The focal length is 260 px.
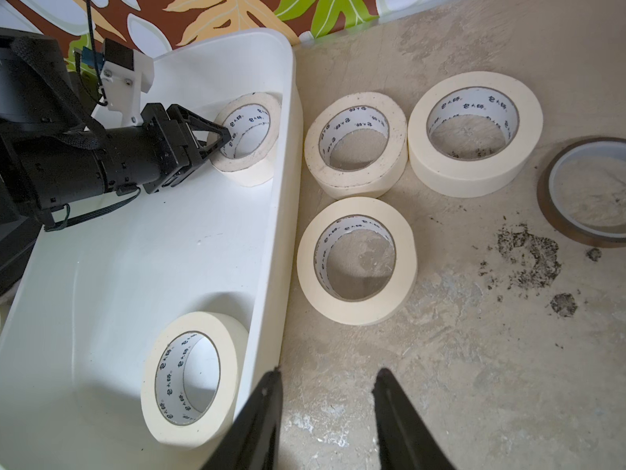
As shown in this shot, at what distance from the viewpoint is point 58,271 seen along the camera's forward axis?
1.151 feet

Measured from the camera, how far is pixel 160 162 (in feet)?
0.997

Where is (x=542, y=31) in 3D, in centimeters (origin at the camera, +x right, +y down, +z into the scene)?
(26.5, -21.8, 29.1)

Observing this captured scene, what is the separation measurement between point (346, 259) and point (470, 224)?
12.9 cm

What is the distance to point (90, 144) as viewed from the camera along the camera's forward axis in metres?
0.252

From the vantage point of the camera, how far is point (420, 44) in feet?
1.129

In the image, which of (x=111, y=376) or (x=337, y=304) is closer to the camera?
(x=337, y=304)

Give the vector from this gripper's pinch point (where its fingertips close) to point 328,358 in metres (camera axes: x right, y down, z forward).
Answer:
(0.012, 0.066, 0.171)

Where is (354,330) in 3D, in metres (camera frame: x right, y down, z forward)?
(0.042, 0.090, 0.266)

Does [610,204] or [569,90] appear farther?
[569,90]

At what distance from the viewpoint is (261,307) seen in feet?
0.673

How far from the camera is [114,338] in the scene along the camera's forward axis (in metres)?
0.368

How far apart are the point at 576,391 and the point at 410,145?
0.772ft

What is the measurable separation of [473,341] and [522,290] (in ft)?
0.199

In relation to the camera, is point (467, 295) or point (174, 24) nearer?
point (467, 295)

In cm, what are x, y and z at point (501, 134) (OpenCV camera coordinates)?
(20.2, -9.9, 27.2)

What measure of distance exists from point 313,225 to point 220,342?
0.472 feet

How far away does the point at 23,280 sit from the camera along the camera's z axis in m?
0.326

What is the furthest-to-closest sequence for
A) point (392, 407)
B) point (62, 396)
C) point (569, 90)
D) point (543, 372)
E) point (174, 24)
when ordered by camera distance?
point (174, 24) → point (62, 396) → point (569, 90) → point (543, 372) → point (392, 407)

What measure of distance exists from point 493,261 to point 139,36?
625mm

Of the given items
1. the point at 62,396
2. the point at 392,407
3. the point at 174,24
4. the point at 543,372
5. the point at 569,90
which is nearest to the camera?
the point at 392,407

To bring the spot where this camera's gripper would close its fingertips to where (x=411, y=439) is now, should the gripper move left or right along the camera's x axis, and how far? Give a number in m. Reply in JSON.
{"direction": "right", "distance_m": 0.019}

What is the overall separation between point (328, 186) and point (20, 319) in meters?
0.380

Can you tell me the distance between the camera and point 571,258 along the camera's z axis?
0.219 metres

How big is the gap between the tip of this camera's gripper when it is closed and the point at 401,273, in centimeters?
15.6

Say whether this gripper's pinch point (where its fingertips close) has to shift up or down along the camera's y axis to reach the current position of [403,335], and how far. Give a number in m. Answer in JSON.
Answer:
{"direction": "down", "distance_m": 0.039}

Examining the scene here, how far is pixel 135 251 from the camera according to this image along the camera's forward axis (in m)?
0.405
